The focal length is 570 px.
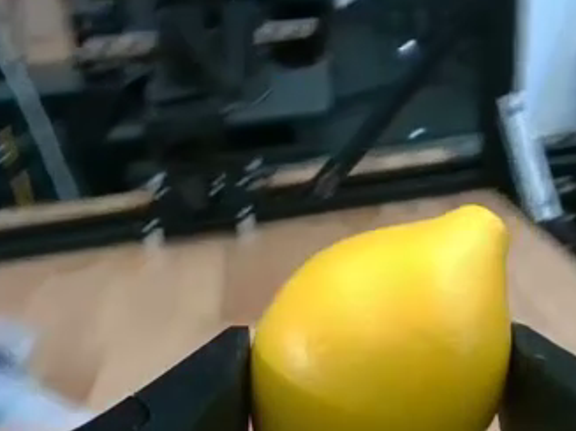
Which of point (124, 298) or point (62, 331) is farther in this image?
point (124, 298)

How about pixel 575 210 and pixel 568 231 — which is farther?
pixel 575 210

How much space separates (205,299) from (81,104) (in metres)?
0.541

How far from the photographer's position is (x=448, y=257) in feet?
0.296

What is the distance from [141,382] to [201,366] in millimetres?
367

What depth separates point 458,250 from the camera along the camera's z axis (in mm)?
92

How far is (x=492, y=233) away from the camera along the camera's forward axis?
0.317 feet

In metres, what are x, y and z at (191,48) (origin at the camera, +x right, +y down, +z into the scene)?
(-0.067, -0.116, 0.413)

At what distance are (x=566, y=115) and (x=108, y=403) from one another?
3395 millimetres

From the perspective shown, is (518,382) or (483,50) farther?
(483,50)

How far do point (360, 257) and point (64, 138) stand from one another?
959 millimetres

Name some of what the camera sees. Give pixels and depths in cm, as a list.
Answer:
- smooth yellow toy lemon (384, 357): 8.1 cm

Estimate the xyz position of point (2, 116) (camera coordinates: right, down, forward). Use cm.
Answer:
(-45.5, -15.6, 95.4)

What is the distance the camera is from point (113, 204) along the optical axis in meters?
0.759

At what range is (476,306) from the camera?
0.282 ft

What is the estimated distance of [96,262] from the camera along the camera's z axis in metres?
0.633

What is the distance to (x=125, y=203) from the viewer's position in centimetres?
76.0

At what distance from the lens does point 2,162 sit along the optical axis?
2388mm
